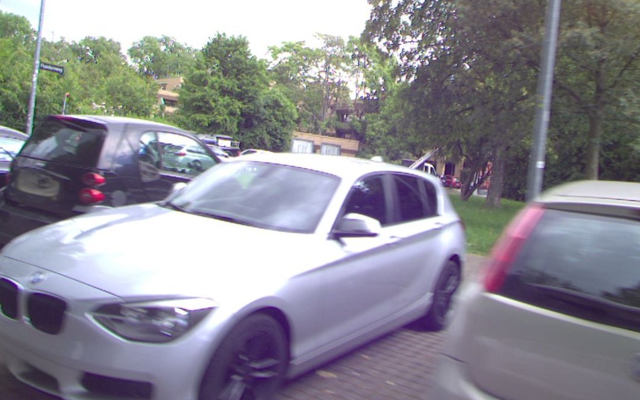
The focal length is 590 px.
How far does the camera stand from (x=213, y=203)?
4919 millimetres

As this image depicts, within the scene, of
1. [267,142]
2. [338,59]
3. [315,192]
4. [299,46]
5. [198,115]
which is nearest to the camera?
[315,192]

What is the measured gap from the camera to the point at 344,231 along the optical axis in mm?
3828

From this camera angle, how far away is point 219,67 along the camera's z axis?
46.5 metres

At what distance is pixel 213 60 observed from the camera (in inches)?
1967

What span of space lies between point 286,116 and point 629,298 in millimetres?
48415

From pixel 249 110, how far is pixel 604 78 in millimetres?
37413

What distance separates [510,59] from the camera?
1293 cm

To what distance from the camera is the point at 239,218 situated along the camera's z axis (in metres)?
4.13

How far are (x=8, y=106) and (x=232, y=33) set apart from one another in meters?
18.6

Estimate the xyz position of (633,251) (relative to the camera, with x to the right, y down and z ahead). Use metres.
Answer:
(1.64, 0.26, 3.04)

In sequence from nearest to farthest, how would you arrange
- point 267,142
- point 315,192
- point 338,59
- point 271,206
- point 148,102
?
point 271,206
point 315,192
point 267,142
point 148,102
point 338,59

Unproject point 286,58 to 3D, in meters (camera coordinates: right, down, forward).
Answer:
(-4.09, -17.06, 73.52)

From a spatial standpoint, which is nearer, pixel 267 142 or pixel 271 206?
pixel 271 206

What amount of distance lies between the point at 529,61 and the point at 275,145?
38362 mm

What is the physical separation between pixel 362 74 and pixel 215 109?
30.1 m

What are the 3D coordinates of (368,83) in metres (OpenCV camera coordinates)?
(6.03, -13.95, 72.59)

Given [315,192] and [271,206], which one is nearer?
[271,206]

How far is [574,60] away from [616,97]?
119 centimetres

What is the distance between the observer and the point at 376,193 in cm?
564

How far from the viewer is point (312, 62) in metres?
75.0

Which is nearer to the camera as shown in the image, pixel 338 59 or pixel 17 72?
pixel 17 72

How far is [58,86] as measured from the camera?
3630 centimetres
